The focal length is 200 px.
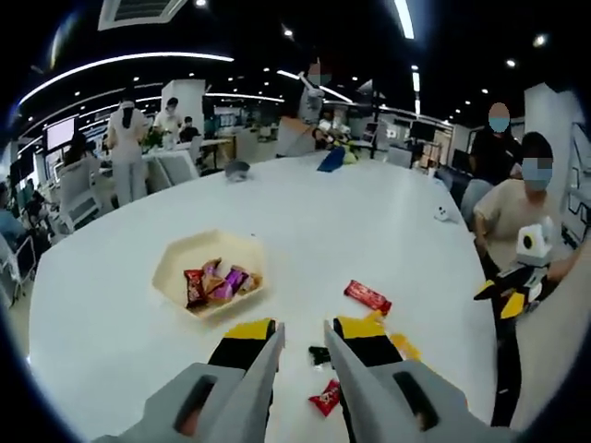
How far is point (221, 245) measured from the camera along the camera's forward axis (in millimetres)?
382

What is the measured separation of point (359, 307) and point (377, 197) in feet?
1.882

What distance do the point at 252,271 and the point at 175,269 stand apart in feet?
0.491

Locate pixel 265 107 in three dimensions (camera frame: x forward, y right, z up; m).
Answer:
(4.982, -1.034, 3.580)

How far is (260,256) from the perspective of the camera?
0.344 meters

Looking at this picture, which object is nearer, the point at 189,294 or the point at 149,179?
the point at 189,294

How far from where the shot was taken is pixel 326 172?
1.024m

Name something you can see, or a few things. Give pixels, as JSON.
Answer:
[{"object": "seated person", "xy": [517, 198]}]

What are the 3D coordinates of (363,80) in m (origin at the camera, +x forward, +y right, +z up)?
(3.791, 1.624, 3.777)

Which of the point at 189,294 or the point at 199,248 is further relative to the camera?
the point at 199,248

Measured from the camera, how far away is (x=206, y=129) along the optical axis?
308.1cm

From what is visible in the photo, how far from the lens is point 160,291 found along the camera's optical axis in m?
0.237

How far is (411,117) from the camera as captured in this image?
4136 mm

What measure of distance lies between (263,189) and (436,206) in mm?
771

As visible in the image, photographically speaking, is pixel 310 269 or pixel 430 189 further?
pixel 430 189

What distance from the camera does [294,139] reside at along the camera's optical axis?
1321 mm

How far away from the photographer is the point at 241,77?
4.195 m

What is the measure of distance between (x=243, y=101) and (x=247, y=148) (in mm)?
1570
